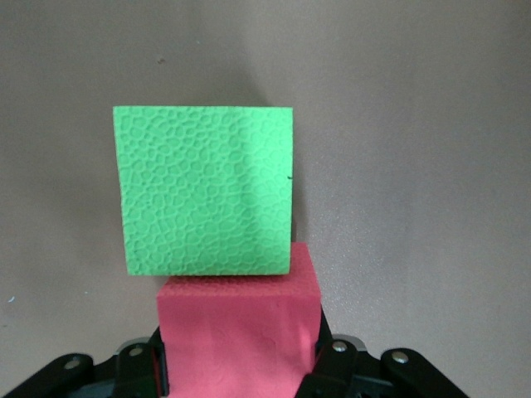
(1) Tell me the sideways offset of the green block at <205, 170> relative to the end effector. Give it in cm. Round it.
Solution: 1cm left
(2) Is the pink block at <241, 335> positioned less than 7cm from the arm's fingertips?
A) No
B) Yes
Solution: B)
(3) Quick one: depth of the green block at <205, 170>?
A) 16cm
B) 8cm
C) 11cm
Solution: C)
